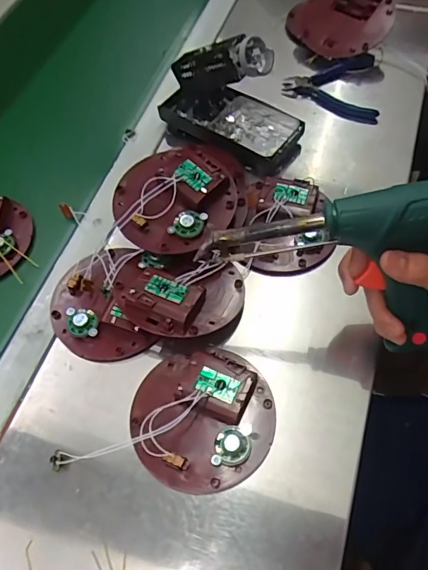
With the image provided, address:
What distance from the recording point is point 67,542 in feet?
1.128

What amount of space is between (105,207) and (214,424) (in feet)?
0.910

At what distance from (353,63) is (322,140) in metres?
0.149

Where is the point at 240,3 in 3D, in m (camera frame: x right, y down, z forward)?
(0.050, -0.507, 0.844)

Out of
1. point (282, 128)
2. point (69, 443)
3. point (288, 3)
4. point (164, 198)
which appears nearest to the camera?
point (69, 443)

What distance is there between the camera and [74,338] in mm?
430

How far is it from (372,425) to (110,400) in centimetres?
29.1

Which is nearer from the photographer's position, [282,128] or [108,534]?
[108,534]

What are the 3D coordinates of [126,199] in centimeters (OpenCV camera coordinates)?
(-8.9, -8.6, 46.8)

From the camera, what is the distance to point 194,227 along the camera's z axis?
0.437 m

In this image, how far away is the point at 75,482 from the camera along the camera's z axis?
1.201 ft

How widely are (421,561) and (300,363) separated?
240 millimetres

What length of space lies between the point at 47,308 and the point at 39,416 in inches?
4.34

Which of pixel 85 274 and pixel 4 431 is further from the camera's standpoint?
pixel 85 274

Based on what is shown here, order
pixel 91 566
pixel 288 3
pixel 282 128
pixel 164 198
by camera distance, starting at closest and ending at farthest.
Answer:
pixel 91 566 → pixel 164 198 → pixel 282 128 → pixel 288 3

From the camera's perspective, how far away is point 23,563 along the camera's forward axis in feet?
1.108

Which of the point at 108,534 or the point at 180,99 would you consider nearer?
the point at 108,534

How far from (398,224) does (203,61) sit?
32.5cm

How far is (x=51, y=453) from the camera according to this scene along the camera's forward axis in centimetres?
37.8

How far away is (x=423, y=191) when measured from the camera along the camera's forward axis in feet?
0.987

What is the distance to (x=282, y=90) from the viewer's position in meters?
0.620

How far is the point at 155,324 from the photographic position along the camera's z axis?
15.62 inches

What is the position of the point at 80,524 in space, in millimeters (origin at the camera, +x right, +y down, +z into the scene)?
(-106, 191, 350)
